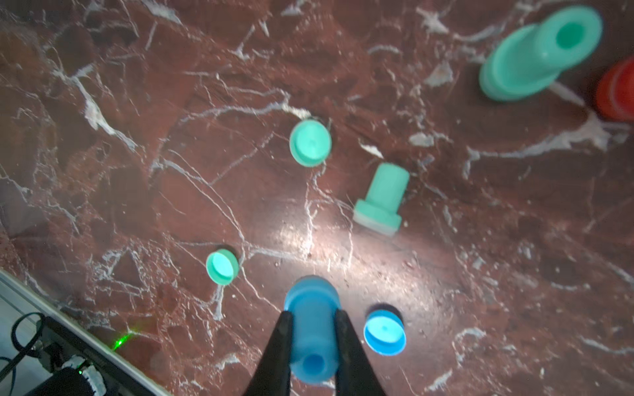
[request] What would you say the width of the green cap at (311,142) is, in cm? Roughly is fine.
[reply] 3
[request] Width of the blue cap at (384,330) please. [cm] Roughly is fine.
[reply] 3
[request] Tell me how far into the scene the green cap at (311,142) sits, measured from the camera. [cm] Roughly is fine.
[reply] 14
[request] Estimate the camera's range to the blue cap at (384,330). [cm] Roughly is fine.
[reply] 15
